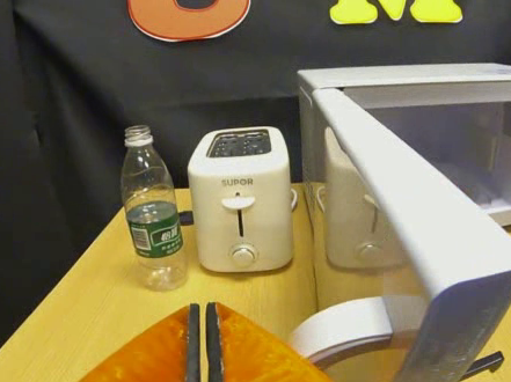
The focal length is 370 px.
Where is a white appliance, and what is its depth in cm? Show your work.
Position in the image: (240, 160)
Edge pixels: (192, 206), (292, 194)
Size in the image = √((292 - 192)² + (206 - 194)²) = 101 px
Actual size ≈ 11.3 cm
Depth = focal length · actual size / size in the image = 370 · 11.3 / 101 = 41.4 cm
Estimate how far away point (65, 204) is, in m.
0.795
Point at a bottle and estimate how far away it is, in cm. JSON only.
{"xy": [147, 186], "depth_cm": 37.4}
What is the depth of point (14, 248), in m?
0.665
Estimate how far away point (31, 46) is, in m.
0.702
